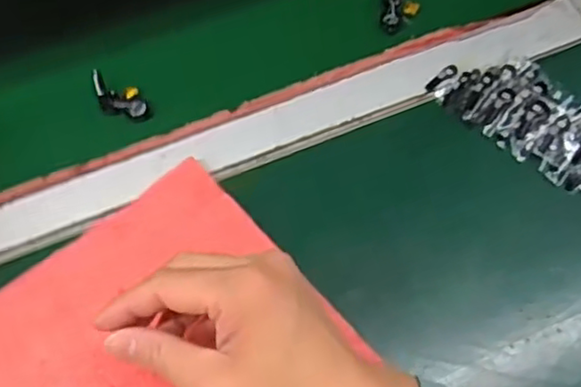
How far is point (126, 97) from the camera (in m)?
0.469
